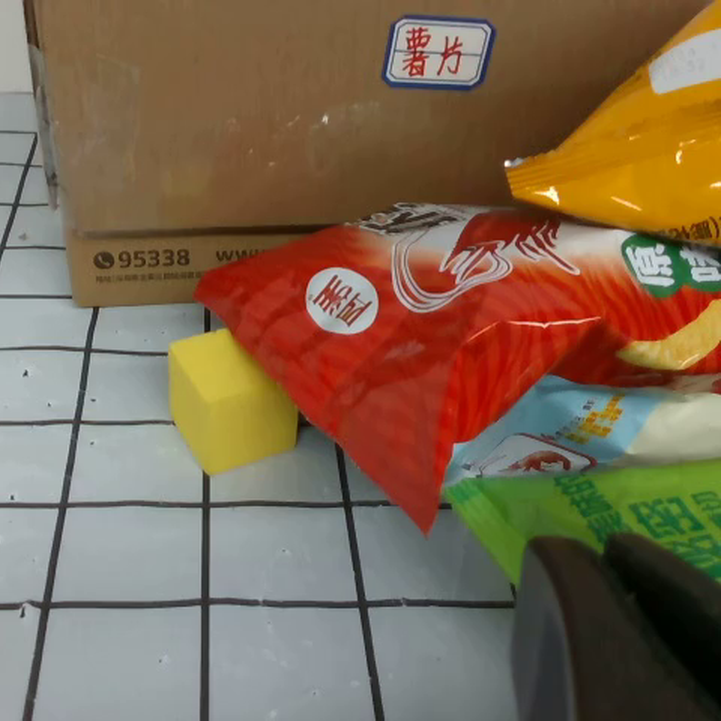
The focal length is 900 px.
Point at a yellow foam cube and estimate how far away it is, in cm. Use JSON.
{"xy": [229, 397], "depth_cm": 30.2}
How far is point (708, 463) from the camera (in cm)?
28.2
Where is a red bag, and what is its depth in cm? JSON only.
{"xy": [436, 332], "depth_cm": 24.5}
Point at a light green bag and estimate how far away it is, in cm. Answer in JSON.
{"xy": [601, 512], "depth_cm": 26.3}
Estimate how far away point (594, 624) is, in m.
0.088
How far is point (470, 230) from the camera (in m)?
0.276
